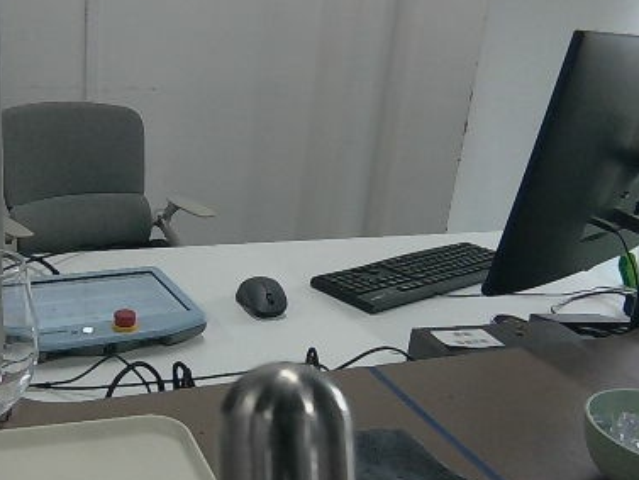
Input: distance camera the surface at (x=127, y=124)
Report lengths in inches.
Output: 88.5 in
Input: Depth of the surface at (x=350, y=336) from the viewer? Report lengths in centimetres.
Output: 115.8 cm
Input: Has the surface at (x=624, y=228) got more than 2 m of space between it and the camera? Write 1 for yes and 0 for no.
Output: 0
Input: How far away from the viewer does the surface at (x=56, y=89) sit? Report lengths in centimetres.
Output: 252.4 cm
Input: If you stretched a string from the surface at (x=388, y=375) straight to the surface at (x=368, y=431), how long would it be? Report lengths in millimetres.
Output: 149 mm
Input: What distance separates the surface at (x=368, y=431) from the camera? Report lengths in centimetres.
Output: 67.4 cm
